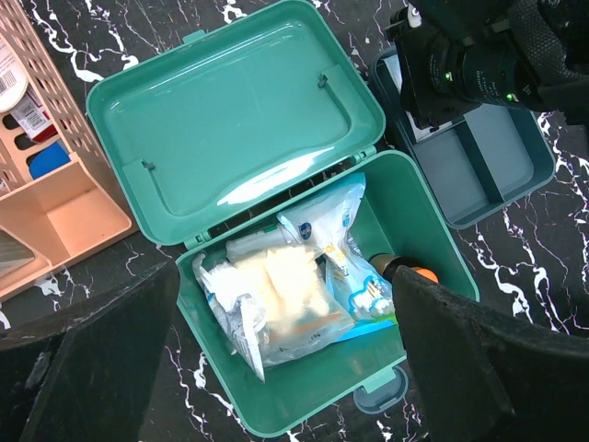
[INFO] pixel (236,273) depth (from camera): 32.1cm
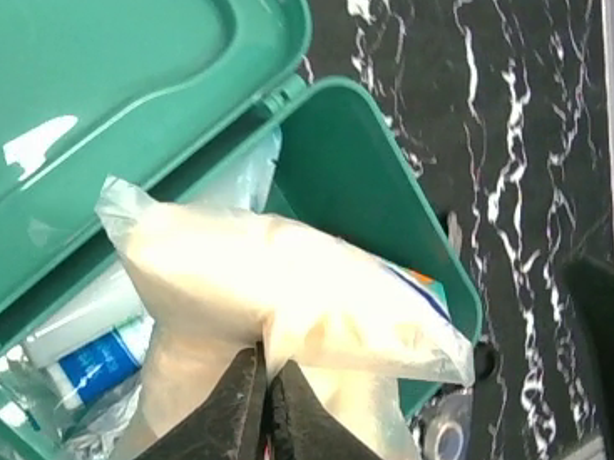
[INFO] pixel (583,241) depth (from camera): 56.4cm
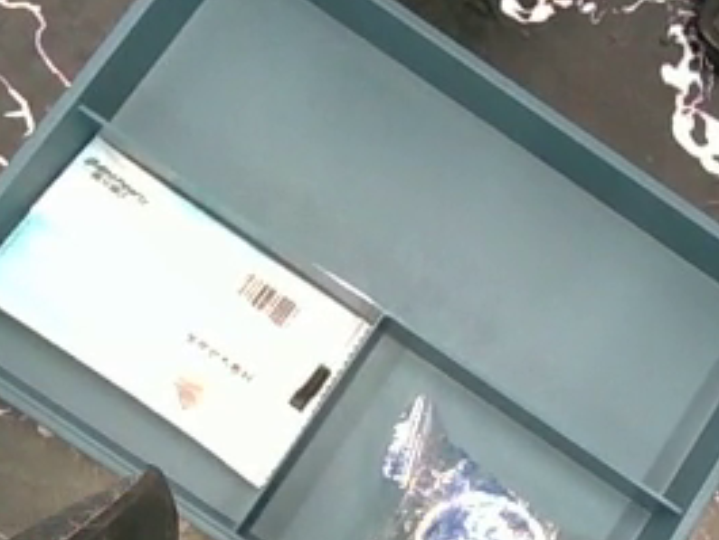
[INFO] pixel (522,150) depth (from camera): 33.9cm
